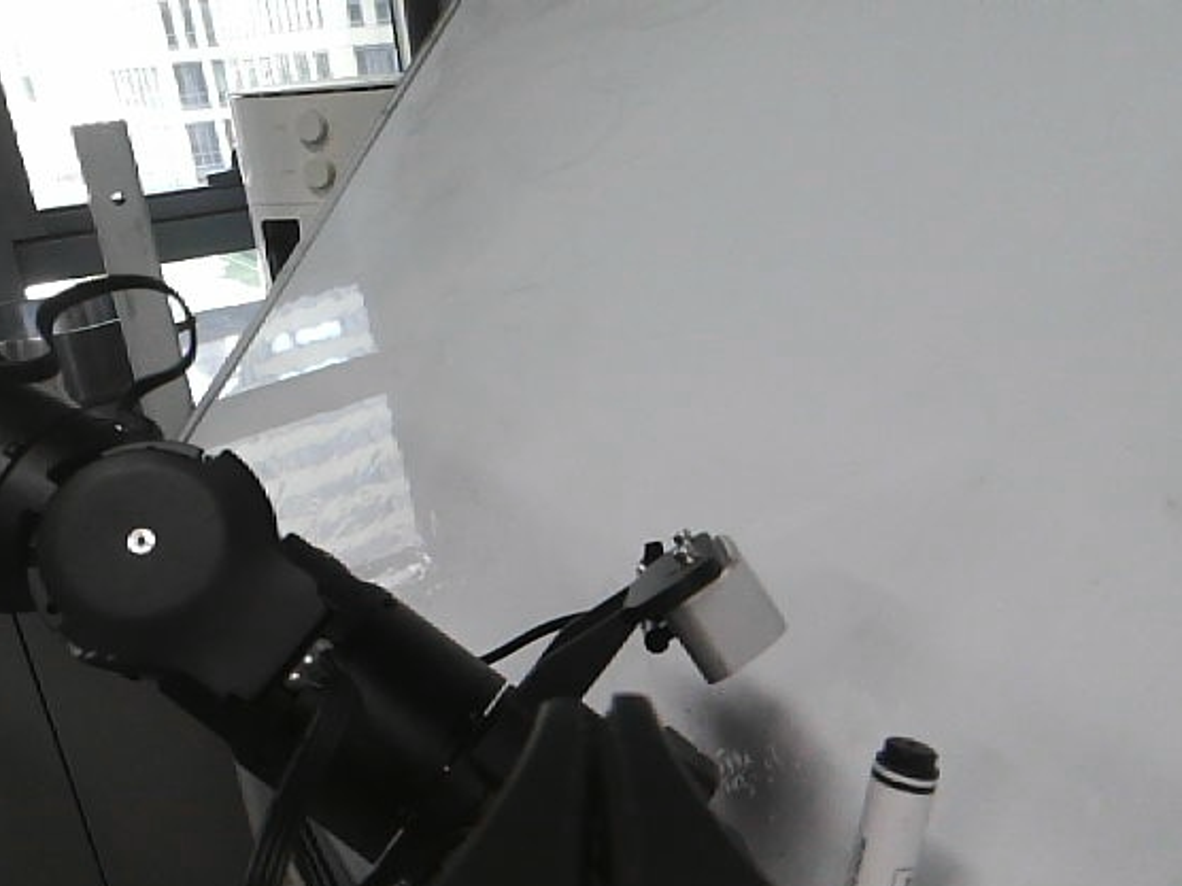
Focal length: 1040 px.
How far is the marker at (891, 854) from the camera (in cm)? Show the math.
True size ≈ 1.5 cm
Opposite edges: (858, 846), (917, 861)
Size in pixels = √((917 - 858)² + (861 - 846)²) = 61 px
Depth = focal length × true size / size in pixels = 1040 × 1.5 / 61 = 25.6 cm
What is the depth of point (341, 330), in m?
0.750
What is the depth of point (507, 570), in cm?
49.2
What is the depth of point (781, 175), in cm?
48.3
